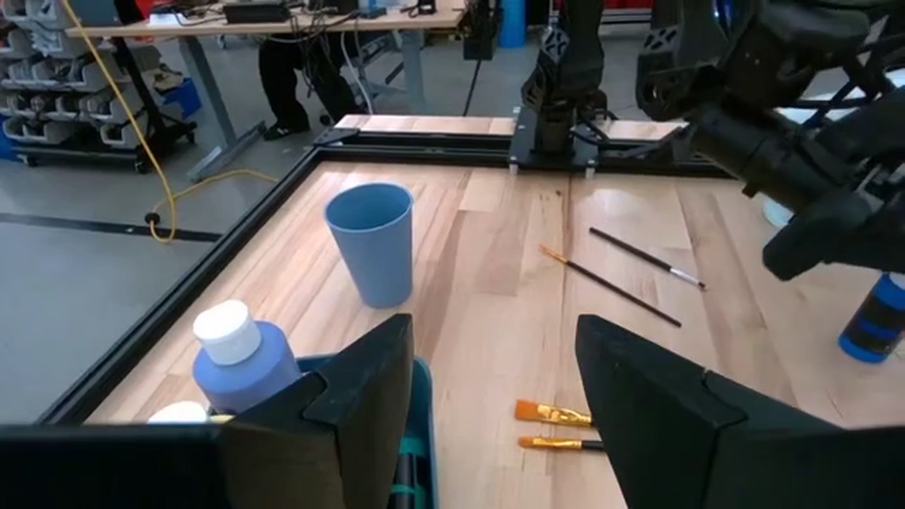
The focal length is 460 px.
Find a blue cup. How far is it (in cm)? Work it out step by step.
Location: (369, 211)
Endpoints: (368, 304), (370, 184)
Span in the image = sqrt((370 - 368)**2 + (304 - 184)**2) = 120 px
Actual span ~ 12.0 cm
Depth = focal length * actual span / span in the image = 460 * 12.0 / 120 = 46.0 cm
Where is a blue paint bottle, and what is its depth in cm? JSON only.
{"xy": [246, 368], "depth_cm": 23.5}
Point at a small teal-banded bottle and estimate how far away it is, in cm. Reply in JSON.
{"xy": [871, 337], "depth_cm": 36.9}
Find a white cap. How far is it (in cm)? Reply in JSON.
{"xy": [224, 327], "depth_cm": 23.0}
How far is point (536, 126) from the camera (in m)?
0.651
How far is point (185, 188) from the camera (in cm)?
248.8
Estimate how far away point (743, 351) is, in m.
0.397
